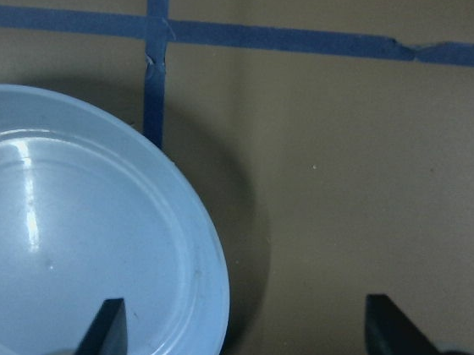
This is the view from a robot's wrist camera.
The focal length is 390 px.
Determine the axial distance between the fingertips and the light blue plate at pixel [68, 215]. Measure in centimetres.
5 cm
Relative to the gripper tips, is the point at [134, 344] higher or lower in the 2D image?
lower
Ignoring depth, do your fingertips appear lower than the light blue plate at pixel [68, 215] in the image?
yes
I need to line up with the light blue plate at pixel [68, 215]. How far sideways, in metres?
0.09 m left
